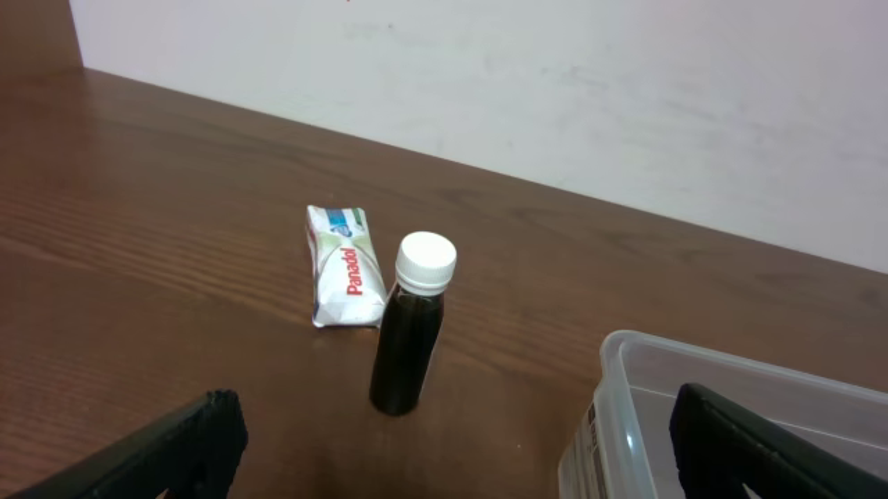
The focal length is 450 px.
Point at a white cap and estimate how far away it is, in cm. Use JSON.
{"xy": [426, 254], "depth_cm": 22.2}
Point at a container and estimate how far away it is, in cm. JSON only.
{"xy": [618, 463], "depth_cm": 16.0}
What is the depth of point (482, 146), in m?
0.59
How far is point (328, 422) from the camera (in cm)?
26.0
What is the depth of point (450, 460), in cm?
25.7
